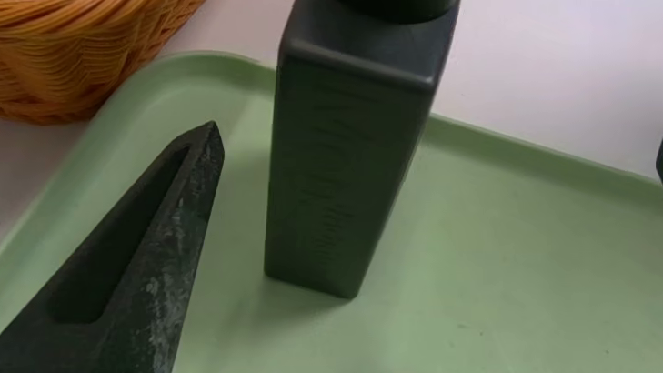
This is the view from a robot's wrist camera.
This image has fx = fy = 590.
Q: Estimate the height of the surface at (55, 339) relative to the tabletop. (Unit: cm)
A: Its height is 10.7 cm.
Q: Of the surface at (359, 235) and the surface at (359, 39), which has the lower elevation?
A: It's the surface at (359, 235).
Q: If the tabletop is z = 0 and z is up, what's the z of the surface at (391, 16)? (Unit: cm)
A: It's 10.7 cm up.
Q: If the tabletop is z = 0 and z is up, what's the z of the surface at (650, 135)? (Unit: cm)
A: Its height is 0.0 cm.
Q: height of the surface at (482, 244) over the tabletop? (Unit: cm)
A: Its height is 0.0 cm.
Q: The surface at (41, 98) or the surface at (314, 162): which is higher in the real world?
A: The surface at (314, 162) is higher.
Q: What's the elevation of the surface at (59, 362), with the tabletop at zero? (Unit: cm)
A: It's 10.9 cm up.
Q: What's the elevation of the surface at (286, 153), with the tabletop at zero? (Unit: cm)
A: Its height is 7.2 cm.
